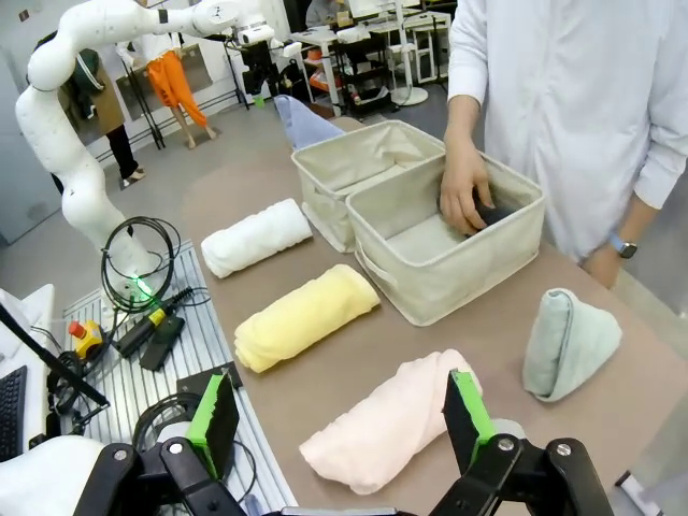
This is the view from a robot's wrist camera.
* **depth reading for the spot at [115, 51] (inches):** 117.9
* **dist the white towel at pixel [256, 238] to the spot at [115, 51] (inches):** 147.0
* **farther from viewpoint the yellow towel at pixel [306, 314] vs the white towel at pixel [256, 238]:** white towel
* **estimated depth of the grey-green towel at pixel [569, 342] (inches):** 15.1
